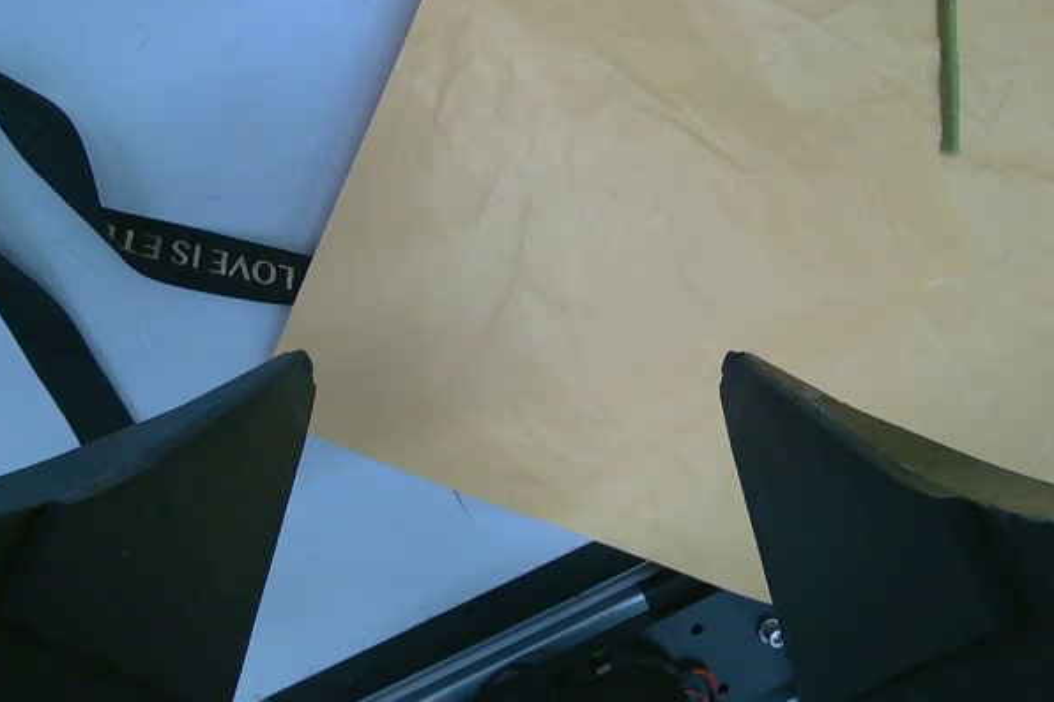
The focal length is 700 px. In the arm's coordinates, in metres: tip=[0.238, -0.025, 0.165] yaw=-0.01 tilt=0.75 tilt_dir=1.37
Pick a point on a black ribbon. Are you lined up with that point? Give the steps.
Black ribbon: pixel (177, 255)
Going straight down, the gripper lands at: (459, 276)
Gap right in the image ≈ -0.111 m
Gap up in the image ≈ 0.011 m
Image right, in the arm's axes = (cos(yaw), sin(yaw)) = (cos(-0.01), sin(-0.01)) = (1.000, -0.010)
Image up, in the arm's axes = (-sin(yaw), cos(yaw)) = (0.010, 1.000)
Move = gap right × image right + gap up × image up = -0.111 × (1.000, -0.010) + 0.011 × (0.010, 1.000) = (-0.111, 0.012) m
Goal = tip + move = (0.238, -0.025) + (-0.111, 0.012) = (0.127, -0.013) m
Length of the move = √((-0.111)² + 0.012²) = 0.112 m
Lined up (within 0.02 m)? 0.112 ≥ 0.02, so no
